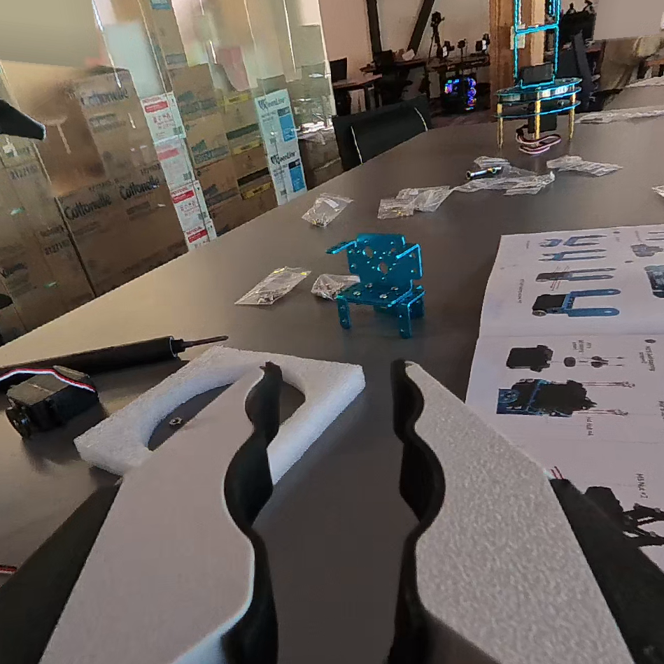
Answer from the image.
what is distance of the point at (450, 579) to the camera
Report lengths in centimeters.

7.2

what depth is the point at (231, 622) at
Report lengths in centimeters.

6.6

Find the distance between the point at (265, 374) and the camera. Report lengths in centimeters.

12.6

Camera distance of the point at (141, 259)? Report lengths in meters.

3.221

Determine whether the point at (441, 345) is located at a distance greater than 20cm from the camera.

yes

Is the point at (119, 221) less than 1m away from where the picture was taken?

no

